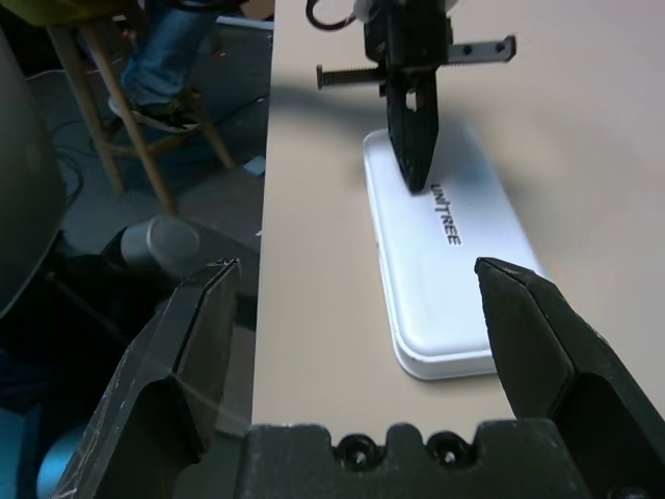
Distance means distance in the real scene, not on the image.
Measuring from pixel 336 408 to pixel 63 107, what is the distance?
7.869ft

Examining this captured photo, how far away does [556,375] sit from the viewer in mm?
81

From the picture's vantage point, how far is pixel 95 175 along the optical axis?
1665 millimetres

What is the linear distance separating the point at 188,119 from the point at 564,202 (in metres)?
1.552

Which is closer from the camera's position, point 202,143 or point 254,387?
point 254,387

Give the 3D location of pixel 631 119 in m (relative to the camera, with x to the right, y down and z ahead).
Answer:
(0.249, -0.107, 0.330)

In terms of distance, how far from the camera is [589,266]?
9.59 inches

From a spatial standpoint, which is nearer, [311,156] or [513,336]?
[513,336]

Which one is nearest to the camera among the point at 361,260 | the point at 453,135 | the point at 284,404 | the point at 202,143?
the point at 284,404

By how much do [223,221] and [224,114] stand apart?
69.1cm

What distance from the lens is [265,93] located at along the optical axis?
1.972m

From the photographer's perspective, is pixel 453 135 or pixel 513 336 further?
pixel 453 135

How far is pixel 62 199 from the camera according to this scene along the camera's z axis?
0.976ft

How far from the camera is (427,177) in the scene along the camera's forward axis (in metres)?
0.282

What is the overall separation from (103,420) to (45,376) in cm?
35.2

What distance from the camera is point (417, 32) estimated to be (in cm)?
23.9

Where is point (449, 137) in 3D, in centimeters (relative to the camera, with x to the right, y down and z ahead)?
(9.9, -9.1, 33.0)

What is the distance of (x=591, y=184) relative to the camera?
287mm

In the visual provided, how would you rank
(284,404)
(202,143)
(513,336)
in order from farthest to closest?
(202,143) > (284,404) > (513,336)

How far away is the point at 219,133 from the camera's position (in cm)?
178.0

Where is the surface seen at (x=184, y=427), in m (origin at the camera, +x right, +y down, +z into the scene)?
(-0.029, 0.036, 0.082)

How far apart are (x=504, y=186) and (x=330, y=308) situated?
15.8 cm

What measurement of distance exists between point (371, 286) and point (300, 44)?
1.192 ft
